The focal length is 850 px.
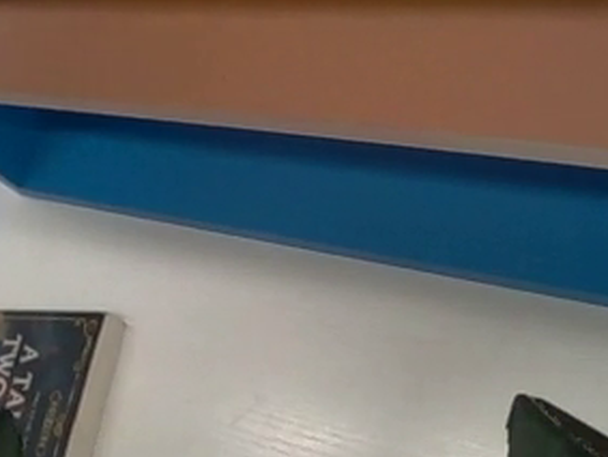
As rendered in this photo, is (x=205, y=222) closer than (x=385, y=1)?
No

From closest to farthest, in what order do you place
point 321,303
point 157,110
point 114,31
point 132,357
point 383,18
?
point 383,18
point 157,110
point 114,31
point 321,303
point 132,357

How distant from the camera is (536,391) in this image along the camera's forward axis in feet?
1.27

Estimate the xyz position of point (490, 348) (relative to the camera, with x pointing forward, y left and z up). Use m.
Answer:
(0.406, -0.090, -0.058)

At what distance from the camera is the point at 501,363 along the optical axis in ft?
1.31

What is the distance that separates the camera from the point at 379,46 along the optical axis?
0.33 m

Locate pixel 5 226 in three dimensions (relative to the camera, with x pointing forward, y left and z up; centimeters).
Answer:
(59.8, 21.1, 0.1)

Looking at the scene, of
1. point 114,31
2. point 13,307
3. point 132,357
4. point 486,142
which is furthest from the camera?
point 13,307

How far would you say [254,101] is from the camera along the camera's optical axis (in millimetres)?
345

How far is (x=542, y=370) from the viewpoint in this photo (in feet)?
1.28

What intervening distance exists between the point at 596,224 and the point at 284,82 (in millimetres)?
165

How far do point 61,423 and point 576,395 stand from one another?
10.99 inches

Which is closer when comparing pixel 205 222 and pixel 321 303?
pixel 321 303

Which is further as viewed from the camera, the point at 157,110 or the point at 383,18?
the point at 157,110

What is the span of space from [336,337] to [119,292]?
0.15 meters

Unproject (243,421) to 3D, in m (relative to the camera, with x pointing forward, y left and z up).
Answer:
(0.445, 0.032, -0.103)

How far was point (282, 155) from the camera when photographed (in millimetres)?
503

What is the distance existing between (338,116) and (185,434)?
21.9 cm

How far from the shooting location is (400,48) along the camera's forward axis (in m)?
0.32

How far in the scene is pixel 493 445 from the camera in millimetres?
383

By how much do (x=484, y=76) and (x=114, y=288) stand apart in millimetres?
302

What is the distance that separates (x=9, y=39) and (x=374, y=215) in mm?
209

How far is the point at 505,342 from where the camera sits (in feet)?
1.33
